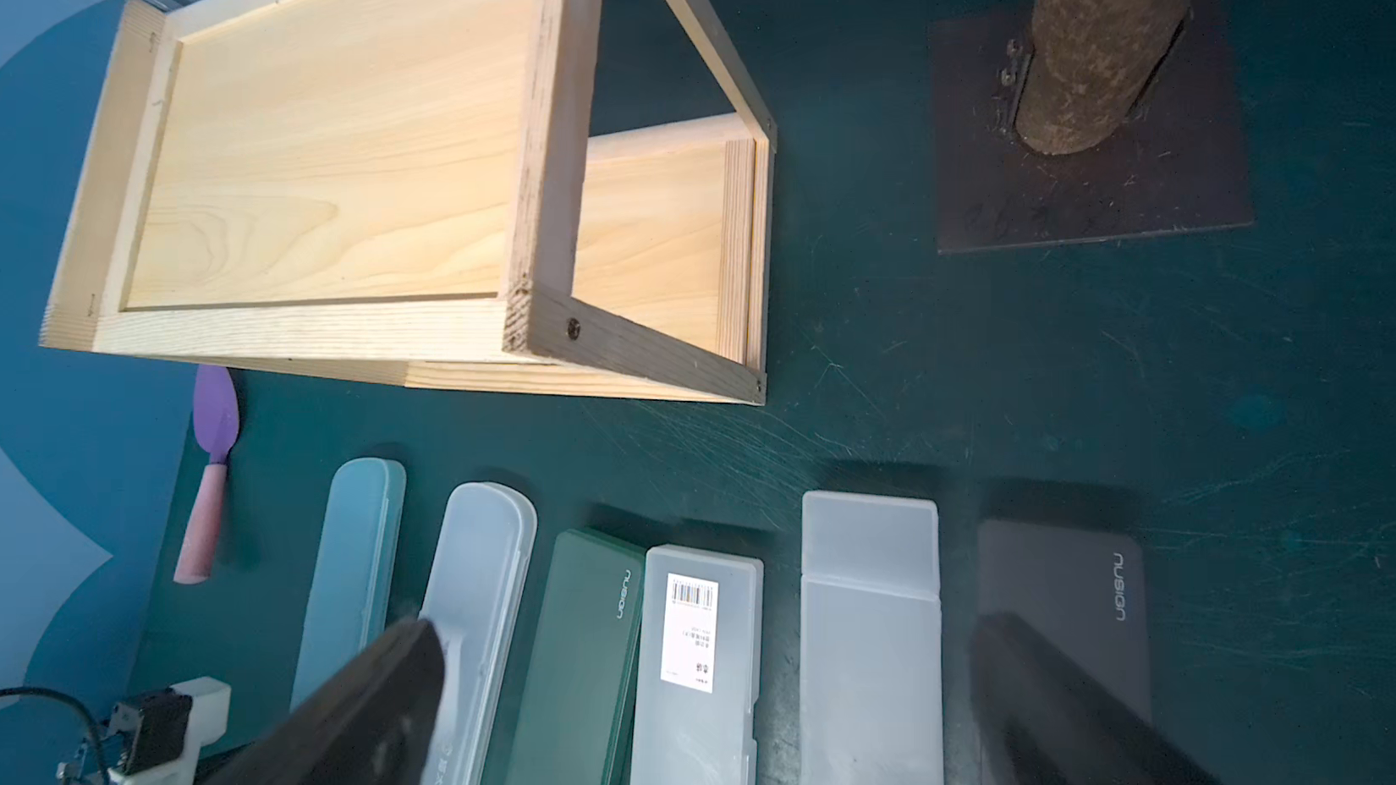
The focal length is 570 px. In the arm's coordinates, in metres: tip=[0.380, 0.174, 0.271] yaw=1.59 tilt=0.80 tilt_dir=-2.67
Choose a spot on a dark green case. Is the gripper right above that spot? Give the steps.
Dark green case: at (571, 742)
Spot straight below the gripper: (871, 549)
Gap right in the image: about -0.189 m
Gap up in the image: about -0.117 m
Image right, in the arm's axes = (cos(yaw), sin(yaw)) = (cos(1.59), sin(1.59)) = (-0.019, 1.000)
Image up, in the arm's axes = (-sin(yaw), cos(yaw)) = (-1.000, -0.019)
Move = gap right * image right + gap up * image up = -0.189 * (-0.019, 1.000) + (-0.117) * (-1.000, -0.019) = (0.121, -0.187) m
Goal = tip + move = (0.380, 0.174) + (0.121, -0.187) = (0.501, -0.013) m
Distance to move = sqrt(0.121^2 + (-0.187)^2) = 0.223 m
Lined up (within 0.02 m)? 0.223 >= 0.02, so no
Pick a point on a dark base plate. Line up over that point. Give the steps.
Dark base plate: at (1163, 178)
Spot straight below the gripper: (871, 549)
Gap right in the image: about 0.156 m
Gap up in the image: about 0.178 m
Image right, in the arm's axes = (cos(yaw), sin(yaw)) = (cos(1.59), sin(1.59)) = (-0.019, 1.000)
Image up, in the arm's axes = (-sin(yaw), cos(yaw)) = (-1.000, -0.019)
Move = gap right * image right + gap up * image up = 0.156 * (-0.019, 1.000) + 0.178 * (-1.000, -0.019) = (-0.181, 0.153) m
Goal = tip + move = (0.380, 0.174) + (-0.181, 0.153) = (0.199, 0.327) m
Distance to move = sqrt((-0.181)^2 + 0.153^2) = 0.237 m
Lined up before the move (within 0.02 m)? 0.237 >= 0.02, so no
